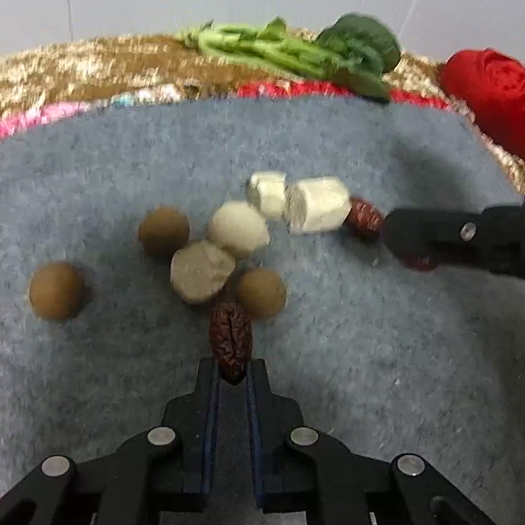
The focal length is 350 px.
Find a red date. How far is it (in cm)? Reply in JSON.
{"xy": [229, 342], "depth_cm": 12.3}
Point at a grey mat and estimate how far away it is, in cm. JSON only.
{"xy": [405, 348], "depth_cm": 15.5}
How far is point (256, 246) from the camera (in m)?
0.152
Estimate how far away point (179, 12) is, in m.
0.250
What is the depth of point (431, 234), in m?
0.113
